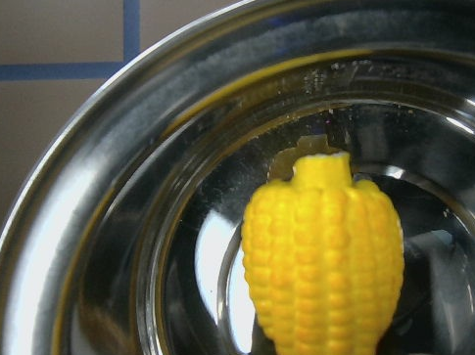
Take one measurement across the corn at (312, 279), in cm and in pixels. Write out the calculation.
Physical size ≈ 4.9 cm
Endpoints: (247, 279), (402, 279)
Size in the image = 402 − 247 = 155 px
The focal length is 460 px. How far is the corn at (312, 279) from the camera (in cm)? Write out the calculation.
Distance from the camera = focal length × physical size ÷ size in the image = 460 × 4.9 ÷ 155 = 14.5 cm
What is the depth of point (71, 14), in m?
0.27
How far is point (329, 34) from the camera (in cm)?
16.9
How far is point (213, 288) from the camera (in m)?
0.23
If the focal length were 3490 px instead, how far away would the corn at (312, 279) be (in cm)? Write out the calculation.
Distance from the camera = focal length × physical size ÷ size in the image = 3490 × 4.9 ÷ 155 = 110.3 cm
